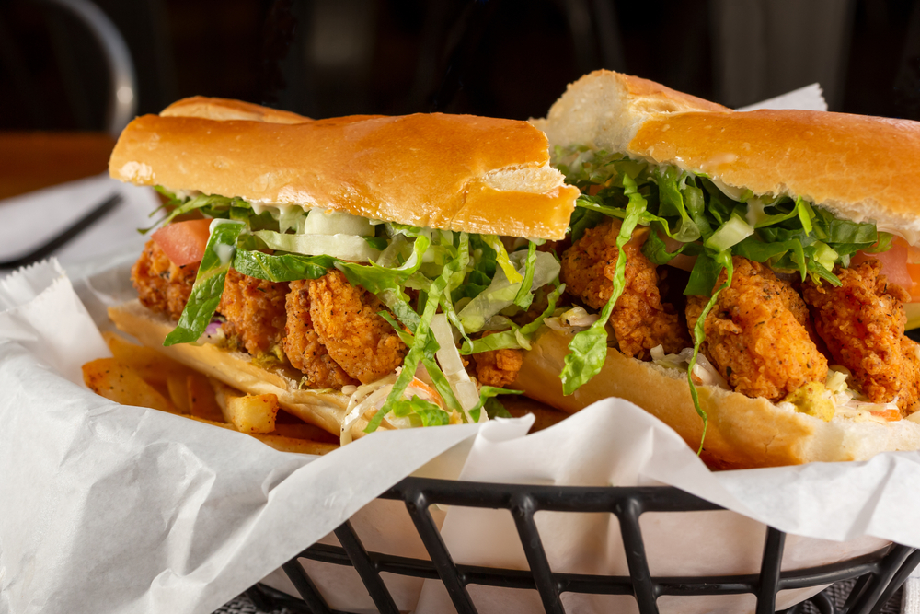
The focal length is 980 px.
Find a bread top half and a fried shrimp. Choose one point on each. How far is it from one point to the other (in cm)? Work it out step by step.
Bread top half: at (355, 167), depth ≈ 31.8 cm
Fried shrimp: at (758, 333), depth ≈ 28.9 cm
Gap in the image plane ≈ 13.4 cm
Depth gap = 31.8 − 28.9 = 2.9 cm
Total distance = √(gap in the image plane² + depth gap²) = √(13.4² + 2.9²) = 13.7 cm
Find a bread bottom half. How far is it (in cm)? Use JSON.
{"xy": [239, 370], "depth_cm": 36.3}
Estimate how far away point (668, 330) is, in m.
0.314
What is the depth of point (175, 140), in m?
0.374
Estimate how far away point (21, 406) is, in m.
0.315
